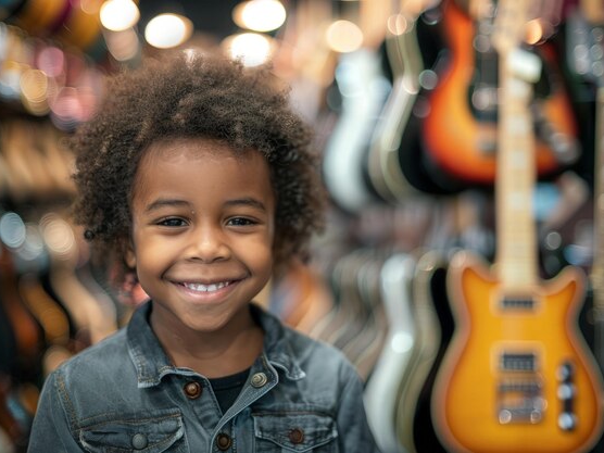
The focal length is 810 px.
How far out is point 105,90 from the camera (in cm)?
146

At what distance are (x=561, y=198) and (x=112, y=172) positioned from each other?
1.78m

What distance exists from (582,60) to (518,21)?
0.72 ft

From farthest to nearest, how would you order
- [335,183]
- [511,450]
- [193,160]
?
[335,183] > [511,450] > [193,160]

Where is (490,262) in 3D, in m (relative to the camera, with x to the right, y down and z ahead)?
(0.51, 0.10, 2.18)

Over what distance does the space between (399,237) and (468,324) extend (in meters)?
1.67

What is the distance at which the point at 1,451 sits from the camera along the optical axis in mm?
2520

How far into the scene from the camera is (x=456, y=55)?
2224 millimetres

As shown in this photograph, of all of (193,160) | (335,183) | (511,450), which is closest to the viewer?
(193,160)

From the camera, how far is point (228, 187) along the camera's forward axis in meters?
1.25

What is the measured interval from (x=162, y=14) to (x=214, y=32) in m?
0.68

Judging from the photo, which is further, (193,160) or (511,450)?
(511,450)

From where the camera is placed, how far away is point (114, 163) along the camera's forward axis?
1.33 metres

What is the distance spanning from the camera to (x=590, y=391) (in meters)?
2.00

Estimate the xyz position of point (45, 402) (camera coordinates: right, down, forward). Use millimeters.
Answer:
(-407, 279, 1285)

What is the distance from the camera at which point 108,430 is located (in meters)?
1.26

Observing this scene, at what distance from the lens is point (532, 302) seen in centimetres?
205

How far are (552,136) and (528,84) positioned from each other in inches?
6.0

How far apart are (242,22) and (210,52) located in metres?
2.93

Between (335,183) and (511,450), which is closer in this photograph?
(511,450)

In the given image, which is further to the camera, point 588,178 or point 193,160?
point 588,178

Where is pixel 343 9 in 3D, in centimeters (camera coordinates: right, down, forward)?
(22, -115, 428)

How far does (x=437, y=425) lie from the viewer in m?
2.03
